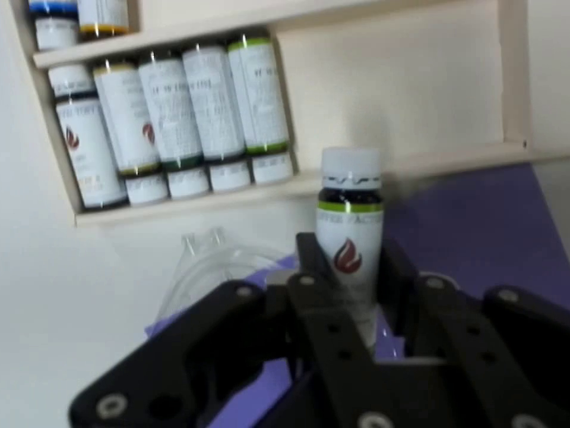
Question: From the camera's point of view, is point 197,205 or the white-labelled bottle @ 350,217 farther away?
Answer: Point 197,205

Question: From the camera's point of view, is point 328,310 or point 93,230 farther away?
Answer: Point 93,230

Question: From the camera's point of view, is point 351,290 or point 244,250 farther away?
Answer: Point 244,250

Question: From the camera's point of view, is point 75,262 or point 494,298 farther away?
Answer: Point 75,262

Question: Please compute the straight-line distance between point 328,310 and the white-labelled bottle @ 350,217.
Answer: About 5.7cm

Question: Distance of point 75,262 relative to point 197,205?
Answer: About 9.5cm

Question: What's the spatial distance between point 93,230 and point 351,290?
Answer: About 18.0cm

